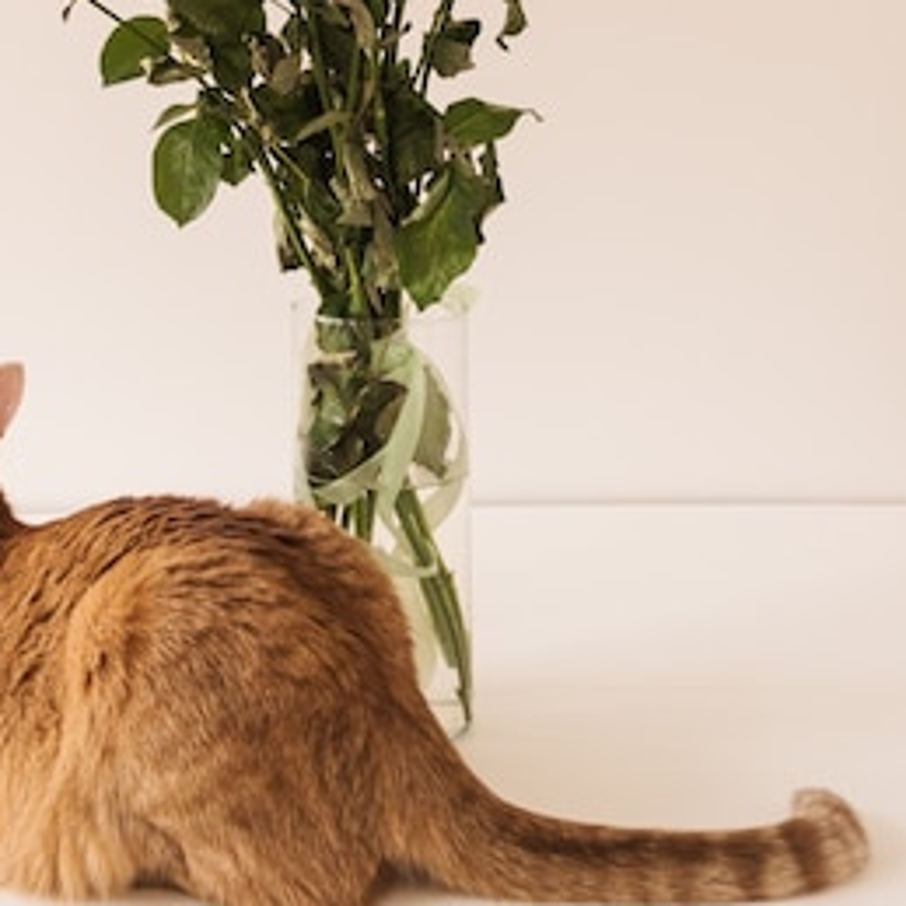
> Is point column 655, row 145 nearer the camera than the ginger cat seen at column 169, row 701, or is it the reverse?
the ginger cat seen at column 169, row 701
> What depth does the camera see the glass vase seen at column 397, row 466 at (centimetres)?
173.5 centimetres
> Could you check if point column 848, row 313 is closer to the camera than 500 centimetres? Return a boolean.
true
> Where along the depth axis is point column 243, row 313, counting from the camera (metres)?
2.112 metres
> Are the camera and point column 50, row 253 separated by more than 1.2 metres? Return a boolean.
true
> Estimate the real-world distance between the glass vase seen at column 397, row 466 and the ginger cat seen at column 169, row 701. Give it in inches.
8.8 inches
